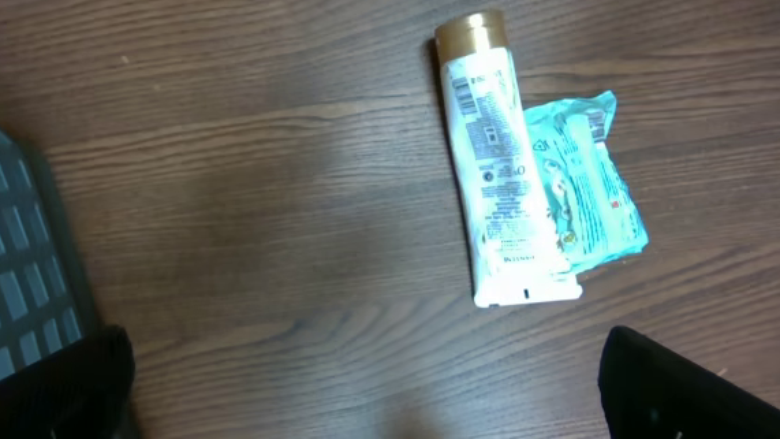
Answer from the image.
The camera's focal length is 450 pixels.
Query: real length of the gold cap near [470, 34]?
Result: Roughly 4.5 centimeters.
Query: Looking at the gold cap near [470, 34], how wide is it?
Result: Roughly 2.5 centimeters.
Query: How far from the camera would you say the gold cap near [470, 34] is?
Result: Roughly 29.3 centimeters.
